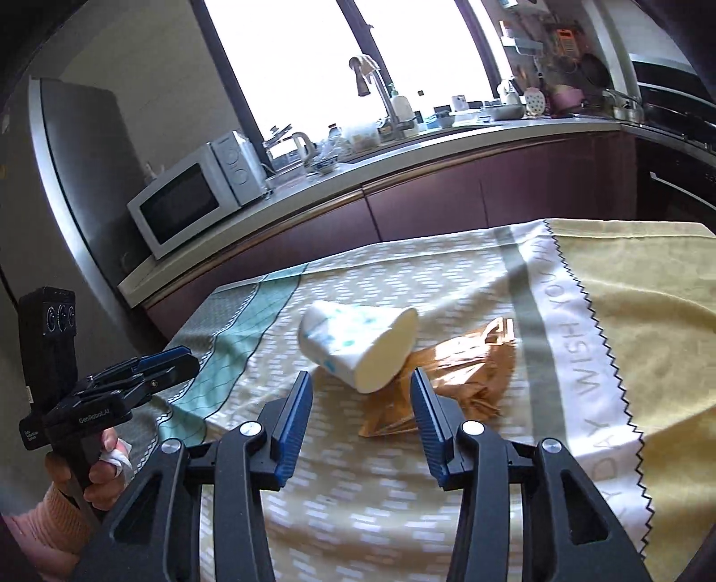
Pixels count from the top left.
> I need the sink tap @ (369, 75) at the microwave @ (222, 176). Do I move it left or right in the picture?
A: left
B: right
A
> Against the paper cup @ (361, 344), is the microwave @ (222, 176) positioned right or left in this shot?
A: right
B: left
B
> Would a 16 cm gap between the fingers be too small for the paper cup?
A: No
B: Yes
A
